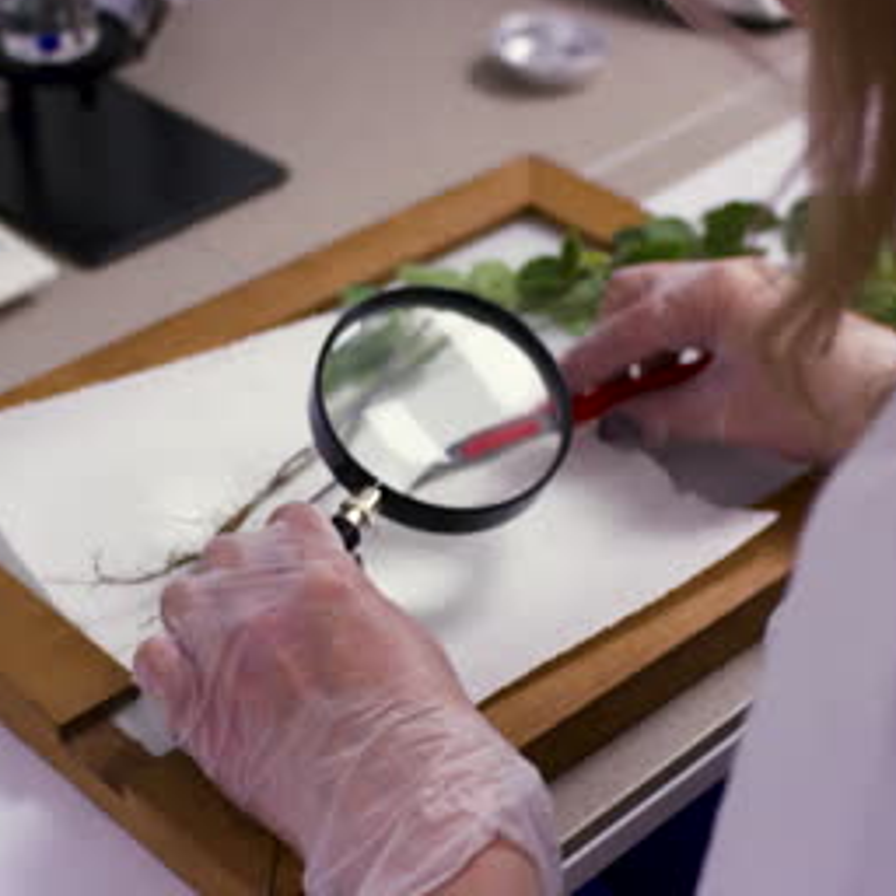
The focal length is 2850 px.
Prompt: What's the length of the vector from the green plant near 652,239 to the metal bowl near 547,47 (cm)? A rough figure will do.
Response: 25 centimetres

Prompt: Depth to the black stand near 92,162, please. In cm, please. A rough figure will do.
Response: 145 centimetres

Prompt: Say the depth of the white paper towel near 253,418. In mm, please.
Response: 1241 millimetres

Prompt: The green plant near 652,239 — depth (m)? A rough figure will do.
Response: 1.33 metres

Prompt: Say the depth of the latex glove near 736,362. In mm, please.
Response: 1238 millimetres

